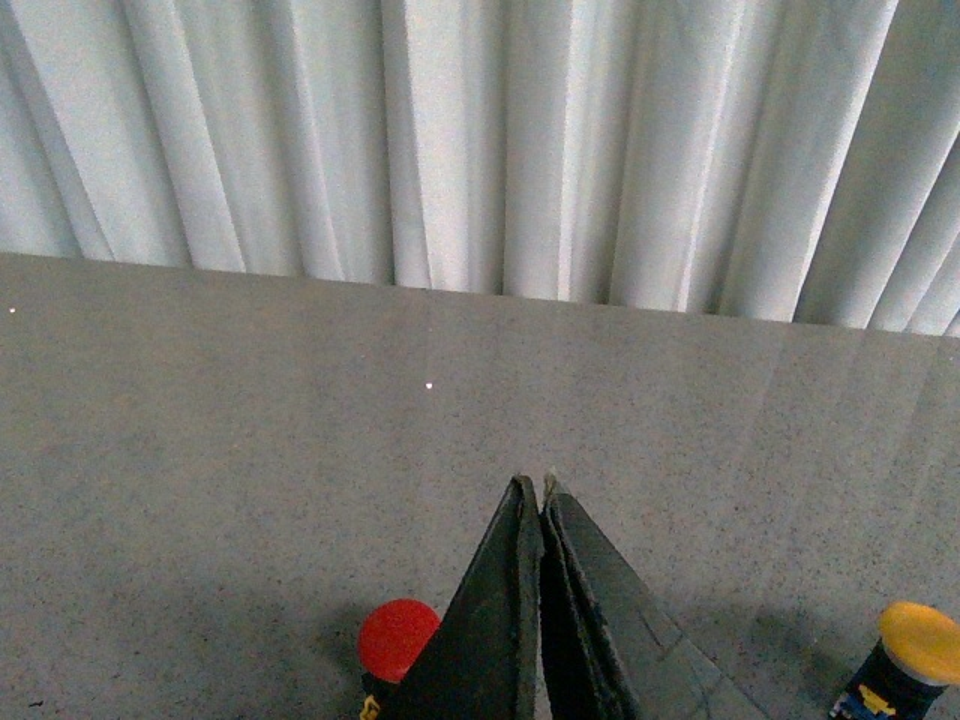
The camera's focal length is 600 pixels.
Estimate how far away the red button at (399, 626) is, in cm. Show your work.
Actual span ~ 3.7 cm
Edge pixels: (368, 671), (418, 600)
Span in pixels = sqrt((418 - 368)**2 + (671 - 600)**2) = 87 px
Distance = focal length * actual span / span in pixels = 600 * 3.7 / 87 = 25.5 cm
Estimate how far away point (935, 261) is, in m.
0.625
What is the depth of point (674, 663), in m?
0.061
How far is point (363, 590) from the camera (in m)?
0.371
